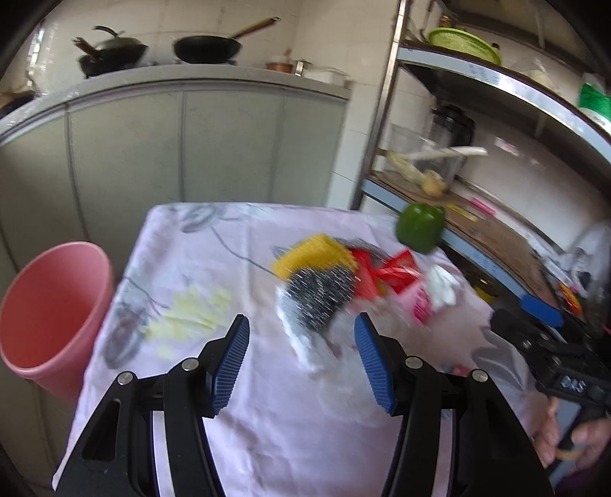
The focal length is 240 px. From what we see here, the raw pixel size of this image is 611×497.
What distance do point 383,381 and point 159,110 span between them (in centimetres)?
82.1

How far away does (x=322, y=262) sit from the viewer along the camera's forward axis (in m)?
0.222

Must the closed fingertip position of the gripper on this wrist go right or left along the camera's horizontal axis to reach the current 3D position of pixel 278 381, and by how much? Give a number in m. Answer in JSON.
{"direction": "left", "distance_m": 0.021}

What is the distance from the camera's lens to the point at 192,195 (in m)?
0.782

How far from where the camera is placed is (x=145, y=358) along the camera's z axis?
0.160 metres

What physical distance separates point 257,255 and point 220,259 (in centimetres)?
4.9

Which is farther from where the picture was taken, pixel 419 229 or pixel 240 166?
pixel 240 166

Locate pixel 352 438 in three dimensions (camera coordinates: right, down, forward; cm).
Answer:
(3.8, 14.1, 14.4)

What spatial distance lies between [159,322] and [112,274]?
0.335 ft

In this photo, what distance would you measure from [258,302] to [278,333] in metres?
0.043

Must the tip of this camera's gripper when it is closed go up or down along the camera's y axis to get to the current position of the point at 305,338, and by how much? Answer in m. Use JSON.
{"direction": "down", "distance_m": 0.036}

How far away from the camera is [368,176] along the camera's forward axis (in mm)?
587

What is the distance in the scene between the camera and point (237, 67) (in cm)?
56.7

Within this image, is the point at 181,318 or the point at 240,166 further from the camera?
the point at 240,166

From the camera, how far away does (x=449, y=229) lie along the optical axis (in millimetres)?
457

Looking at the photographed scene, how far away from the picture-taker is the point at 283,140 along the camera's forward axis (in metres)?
0.890

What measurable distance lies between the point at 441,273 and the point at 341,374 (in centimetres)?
13.8

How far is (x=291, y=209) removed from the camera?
1.281 ft

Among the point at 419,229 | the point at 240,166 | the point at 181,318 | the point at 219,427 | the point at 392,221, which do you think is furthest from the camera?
the point at 240,166

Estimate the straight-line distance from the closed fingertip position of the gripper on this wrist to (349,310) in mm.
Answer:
60

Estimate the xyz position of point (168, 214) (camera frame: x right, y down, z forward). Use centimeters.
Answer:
(-21.2, -7.0, 32.0)

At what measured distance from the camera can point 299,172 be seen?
1.054m

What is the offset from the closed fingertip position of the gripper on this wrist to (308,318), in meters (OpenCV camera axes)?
(0.004, 0.015, 0.067)

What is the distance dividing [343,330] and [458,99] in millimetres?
917

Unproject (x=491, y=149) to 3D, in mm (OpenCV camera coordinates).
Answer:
(657, -386, 557)

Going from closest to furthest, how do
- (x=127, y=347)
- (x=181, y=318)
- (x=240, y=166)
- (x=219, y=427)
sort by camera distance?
(x=219, y=427)
(x=127, y=347)
(x=181, y=318)
(x=240, y=166)

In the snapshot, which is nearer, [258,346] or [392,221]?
[258,346]
